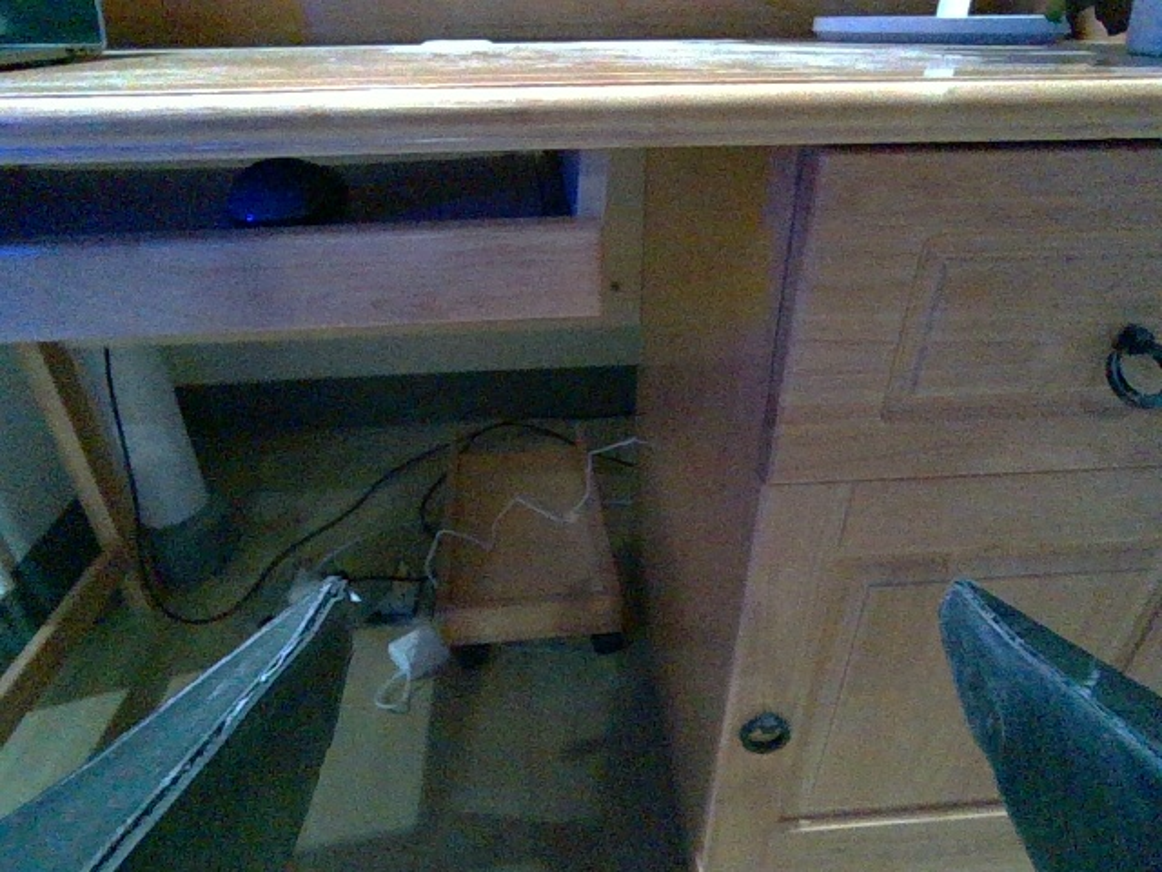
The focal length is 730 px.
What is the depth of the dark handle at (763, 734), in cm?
60.8
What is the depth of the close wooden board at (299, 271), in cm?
34.4
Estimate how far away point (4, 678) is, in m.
0.95
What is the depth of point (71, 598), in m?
1.06
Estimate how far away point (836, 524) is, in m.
0.47
